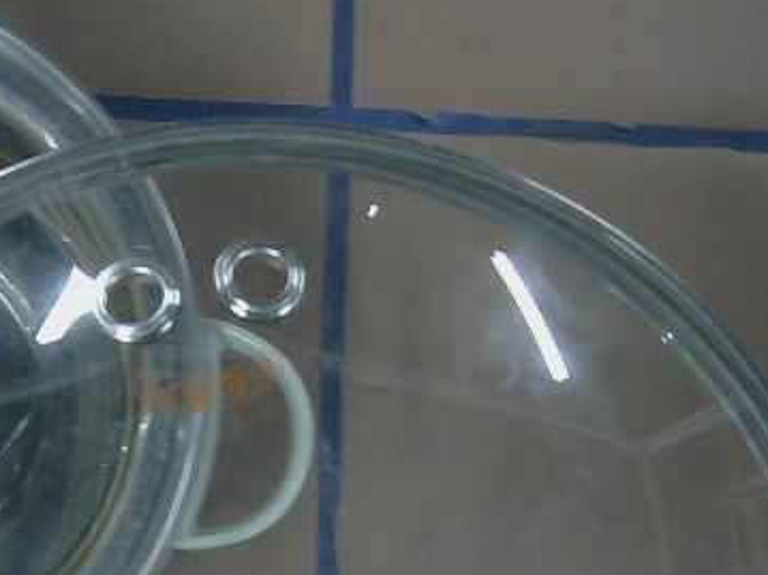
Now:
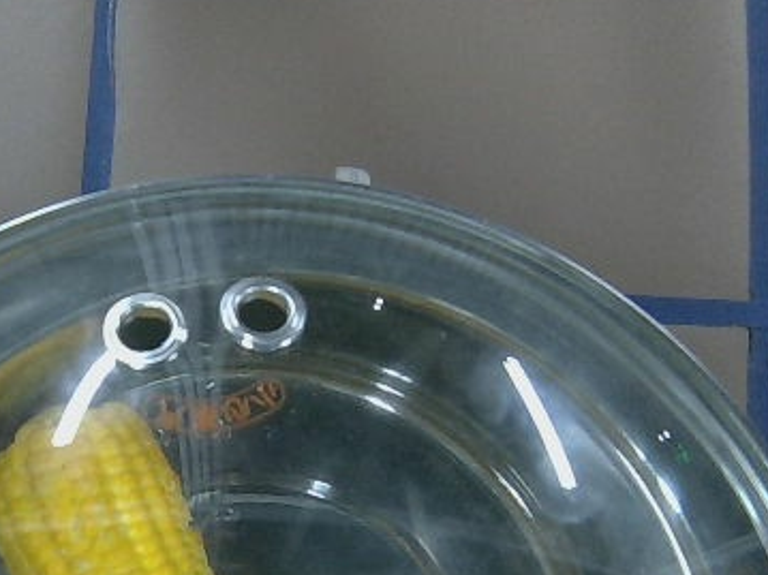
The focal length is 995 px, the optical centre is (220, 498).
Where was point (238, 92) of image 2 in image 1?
out of view
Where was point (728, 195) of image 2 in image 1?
[316, 17]
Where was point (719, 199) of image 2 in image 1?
[308, 20]
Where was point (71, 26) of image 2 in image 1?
out of view
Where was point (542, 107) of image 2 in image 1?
out of view
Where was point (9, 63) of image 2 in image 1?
out of view
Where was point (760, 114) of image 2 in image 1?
out of view
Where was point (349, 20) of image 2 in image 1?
out of view
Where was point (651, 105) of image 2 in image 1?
out of view
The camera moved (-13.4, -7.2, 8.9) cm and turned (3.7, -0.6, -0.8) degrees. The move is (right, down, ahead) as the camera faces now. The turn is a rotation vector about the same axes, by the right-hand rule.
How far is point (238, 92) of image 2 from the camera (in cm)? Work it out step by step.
Match in image 1: out of view, so can't triangulate
Depth by eye ~ 35.5 cm
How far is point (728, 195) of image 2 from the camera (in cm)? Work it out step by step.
Match in image 1: (316, 17)
Lens distortion: small
Corrected for the turn = (316, 17) rotated by (-3.7, 0.6, 0.8) degrees = (330, 95)
Shift in x = 330 - 728 = -398 px
Pixels from centre = 330 - 220 = 110 px
Depth = (focal length * move right - pixels from centre * move ahead) / shift = (995 * (-13.4) - 110 * 8.9) / (-398) = (-13333 - 979) / (-398) = -14312 / (-398) = 36.0 cm
